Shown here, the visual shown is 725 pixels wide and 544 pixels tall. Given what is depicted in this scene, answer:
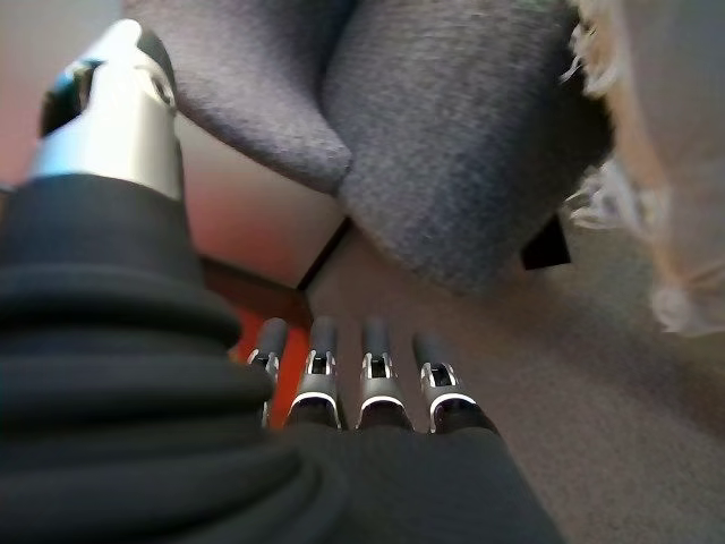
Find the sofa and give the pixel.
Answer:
(454, 124)

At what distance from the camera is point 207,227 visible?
3.137 ft

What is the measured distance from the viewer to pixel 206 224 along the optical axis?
3.118 ft

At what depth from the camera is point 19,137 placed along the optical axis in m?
0.719

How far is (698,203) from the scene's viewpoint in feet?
0.680
